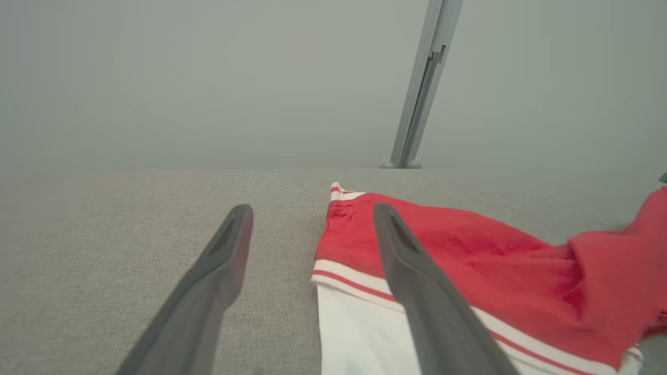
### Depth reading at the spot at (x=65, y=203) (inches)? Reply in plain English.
10.3 inches or so.

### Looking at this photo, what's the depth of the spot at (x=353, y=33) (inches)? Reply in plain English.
Estimated at 22.5 inches.

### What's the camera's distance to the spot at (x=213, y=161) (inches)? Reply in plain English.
The camera is 24.4 inches from the spot at (x=213, y=161).

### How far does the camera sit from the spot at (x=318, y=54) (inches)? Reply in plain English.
Roughly 22.5 inches.

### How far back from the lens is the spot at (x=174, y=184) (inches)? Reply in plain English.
Roughly 12.3 inches.

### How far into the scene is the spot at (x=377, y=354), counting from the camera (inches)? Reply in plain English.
About 6.2 inches.

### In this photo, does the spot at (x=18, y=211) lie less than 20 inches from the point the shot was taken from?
Yes

